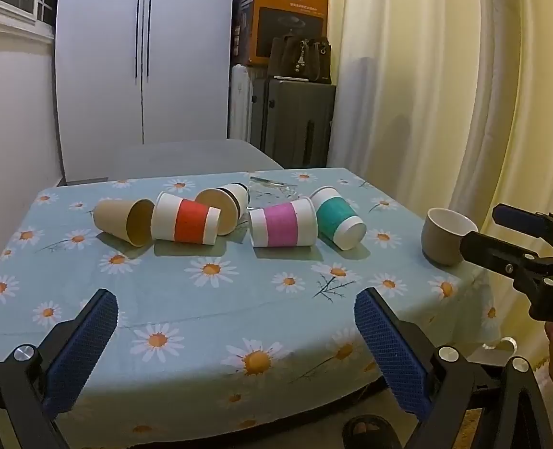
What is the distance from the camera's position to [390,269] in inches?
16.62

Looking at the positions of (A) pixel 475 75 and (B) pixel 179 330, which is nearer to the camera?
(B) pixel 179 330

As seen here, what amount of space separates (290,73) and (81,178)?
4.295 feet

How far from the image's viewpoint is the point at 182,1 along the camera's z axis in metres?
1.210

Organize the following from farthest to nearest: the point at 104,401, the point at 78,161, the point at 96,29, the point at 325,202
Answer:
the point at 78,161
the point at 96,29
the point at 325,202
the point at 104,401

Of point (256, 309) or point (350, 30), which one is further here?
point (350, 30)

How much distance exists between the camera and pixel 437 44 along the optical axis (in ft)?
2.682

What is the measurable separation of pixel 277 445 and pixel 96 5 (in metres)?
1.946

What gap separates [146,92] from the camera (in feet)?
4.574

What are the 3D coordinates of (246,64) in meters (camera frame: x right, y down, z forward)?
(-0.136, -0.823, 1.366)

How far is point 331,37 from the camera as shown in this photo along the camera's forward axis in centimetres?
130.3

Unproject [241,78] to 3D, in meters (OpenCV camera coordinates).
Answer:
(-0.174, -0.800, 1.480)

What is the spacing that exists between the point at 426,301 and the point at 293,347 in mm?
207

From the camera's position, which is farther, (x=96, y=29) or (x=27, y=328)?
(x=96, y=29)

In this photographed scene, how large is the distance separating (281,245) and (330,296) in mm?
111

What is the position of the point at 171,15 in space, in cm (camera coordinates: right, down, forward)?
(-53.2, -112.5, 122.9)

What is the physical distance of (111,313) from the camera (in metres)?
0.099

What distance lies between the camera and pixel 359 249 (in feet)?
1.527

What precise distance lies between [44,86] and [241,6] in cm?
113.6

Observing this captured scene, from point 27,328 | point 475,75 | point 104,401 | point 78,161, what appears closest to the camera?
point 104,401

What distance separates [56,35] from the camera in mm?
998

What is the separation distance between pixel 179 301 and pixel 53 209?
0.361m

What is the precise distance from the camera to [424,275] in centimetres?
41.5
